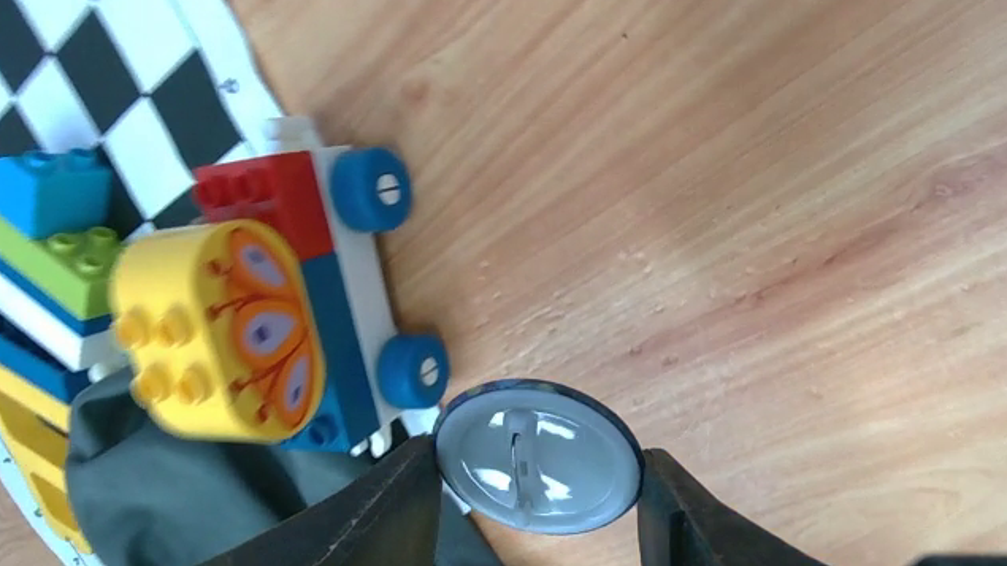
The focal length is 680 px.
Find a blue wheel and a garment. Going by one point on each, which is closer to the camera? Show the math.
Blue wheel: at (368, 176), depth ≈ 21.3 cm
Garment: at (173, 498), depth ≈ 25.3 cm
Compare the depths: 21.3 < 25.3
Answer: blue wheel
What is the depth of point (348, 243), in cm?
22.3
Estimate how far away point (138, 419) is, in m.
0.26
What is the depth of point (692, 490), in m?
0.11
